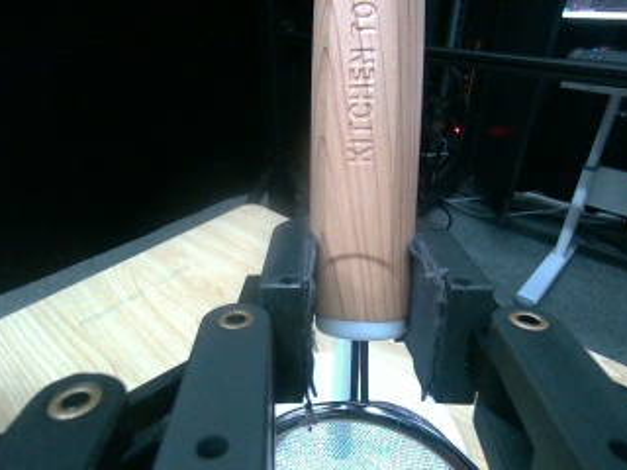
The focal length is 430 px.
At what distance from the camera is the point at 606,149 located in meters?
1.41

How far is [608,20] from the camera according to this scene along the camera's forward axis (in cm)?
118.9

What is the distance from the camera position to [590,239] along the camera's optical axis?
5.393ft

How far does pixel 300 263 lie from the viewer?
8.1cm

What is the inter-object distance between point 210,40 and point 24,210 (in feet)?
2.76

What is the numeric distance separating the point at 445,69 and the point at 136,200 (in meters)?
1.35

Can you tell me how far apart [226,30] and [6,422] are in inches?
58.60

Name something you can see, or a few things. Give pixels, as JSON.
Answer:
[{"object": "mesh bowl", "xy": [361, 441]}]

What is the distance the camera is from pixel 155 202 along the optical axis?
1.63 meters

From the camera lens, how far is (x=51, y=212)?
4.484 feet

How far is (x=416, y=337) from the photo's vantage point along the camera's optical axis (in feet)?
0.29

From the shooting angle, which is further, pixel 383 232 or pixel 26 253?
pixel 26 253

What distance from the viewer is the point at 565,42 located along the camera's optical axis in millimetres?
1315

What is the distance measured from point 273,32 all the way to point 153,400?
1.37m

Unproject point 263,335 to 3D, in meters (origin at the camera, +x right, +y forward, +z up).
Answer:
(-0.008, 0.066, -0.016)

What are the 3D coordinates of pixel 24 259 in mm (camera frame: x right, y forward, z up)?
(-930, 1365, -79)

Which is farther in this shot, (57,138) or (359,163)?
(57,138)
